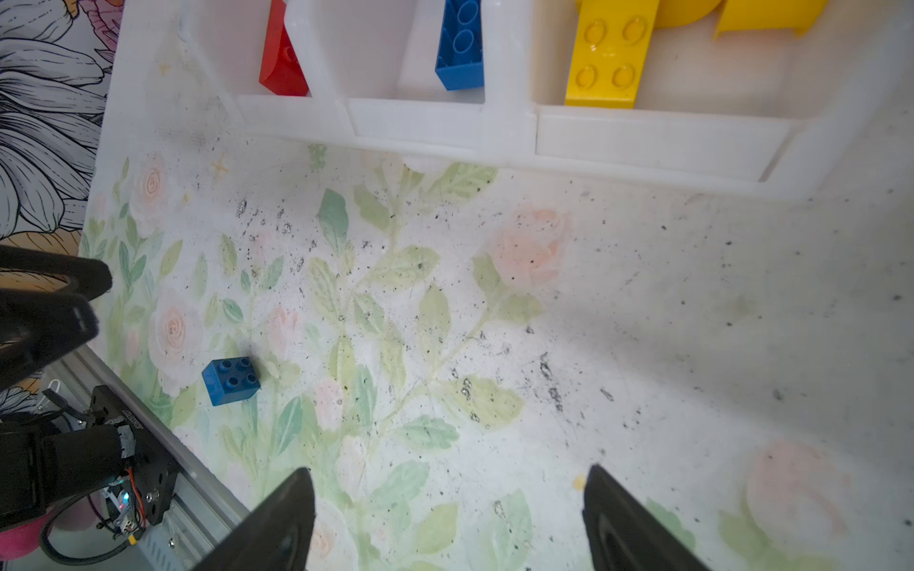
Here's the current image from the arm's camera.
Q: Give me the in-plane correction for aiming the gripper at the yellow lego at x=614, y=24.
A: 7.6 centimetres right; 12.6 centimetres up.
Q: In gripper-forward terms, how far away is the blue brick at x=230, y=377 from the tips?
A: 15.5 centimetres.
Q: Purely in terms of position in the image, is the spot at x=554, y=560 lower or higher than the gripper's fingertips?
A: Lower.
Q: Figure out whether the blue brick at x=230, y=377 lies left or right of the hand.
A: Left.
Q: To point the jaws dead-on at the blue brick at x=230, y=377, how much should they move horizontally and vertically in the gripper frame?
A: 18.2 centimetres left; 8.8 centimetres down.
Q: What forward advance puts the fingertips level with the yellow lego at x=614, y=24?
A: 11.6 centimetres.
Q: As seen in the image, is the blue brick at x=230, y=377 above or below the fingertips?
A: Above.
